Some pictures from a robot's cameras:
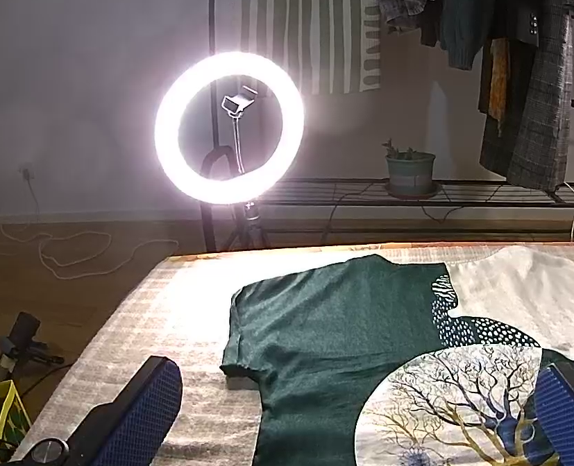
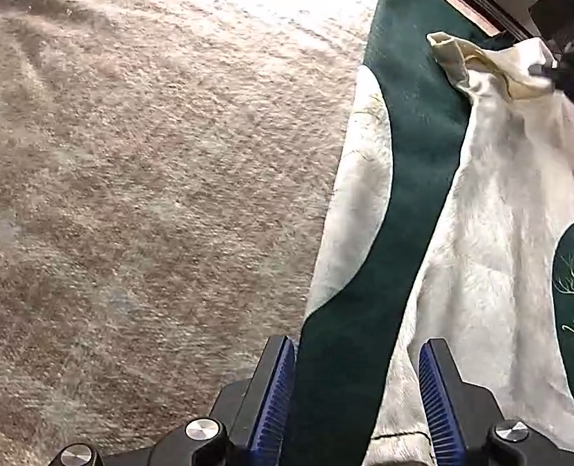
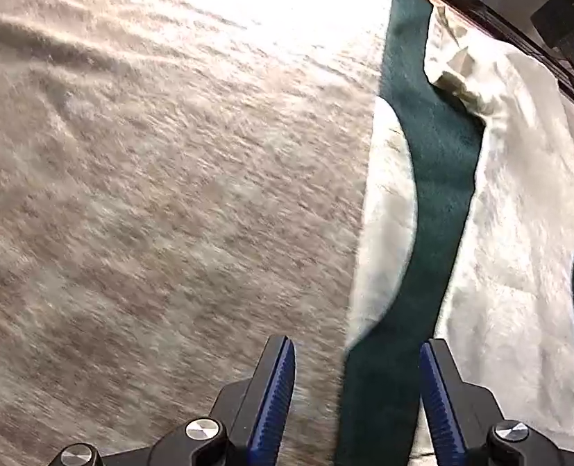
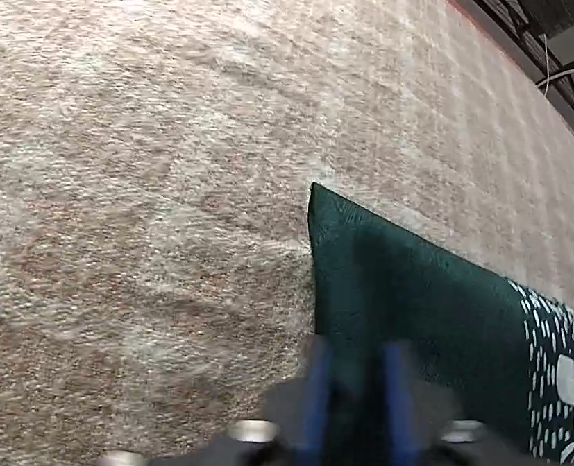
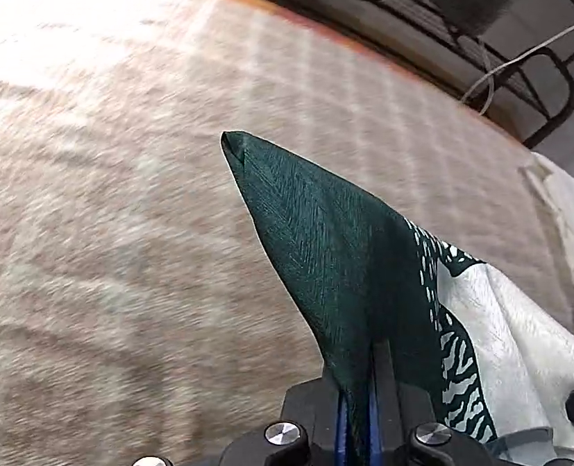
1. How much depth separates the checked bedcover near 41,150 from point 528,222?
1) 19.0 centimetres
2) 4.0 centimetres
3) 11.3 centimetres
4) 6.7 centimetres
1) 19.0 centimetres
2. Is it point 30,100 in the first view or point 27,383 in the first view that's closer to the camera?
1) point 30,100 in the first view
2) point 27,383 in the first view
2) point 27,383 in the first view
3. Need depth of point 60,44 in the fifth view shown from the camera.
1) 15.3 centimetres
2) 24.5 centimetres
2) 24.5 centimetres
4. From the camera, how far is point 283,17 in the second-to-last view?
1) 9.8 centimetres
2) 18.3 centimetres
2) 18.3 centimetres
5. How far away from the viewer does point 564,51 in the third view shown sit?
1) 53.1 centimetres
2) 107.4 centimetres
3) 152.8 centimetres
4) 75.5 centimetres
4) 75.5 centimetres
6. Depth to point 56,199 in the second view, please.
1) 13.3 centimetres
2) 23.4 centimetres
1) 13.3 centimetres
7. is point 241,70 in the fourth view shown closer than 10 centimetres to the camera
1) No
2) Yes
1) No
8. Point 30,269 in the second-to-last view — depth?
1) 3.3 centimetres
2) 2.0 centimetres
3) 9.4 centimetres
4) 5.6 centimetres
3) 9.4 centimetres
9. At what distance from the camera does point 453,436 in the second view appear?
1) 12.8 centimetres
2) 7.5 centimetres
2) 7.5 centimetres
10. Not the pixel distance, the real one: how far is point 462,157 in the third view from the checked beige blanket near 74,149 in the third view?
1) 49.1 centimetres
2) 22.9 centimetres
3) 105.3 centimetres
2) 22.9 centimetres
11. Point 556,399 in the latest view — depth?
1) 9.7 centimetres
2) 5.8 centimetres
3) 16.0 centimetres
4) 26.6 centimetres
3) 16.0 centimetres
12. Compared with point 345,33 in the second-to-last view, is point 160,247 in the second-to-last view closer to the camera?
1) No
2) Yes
2) Yes
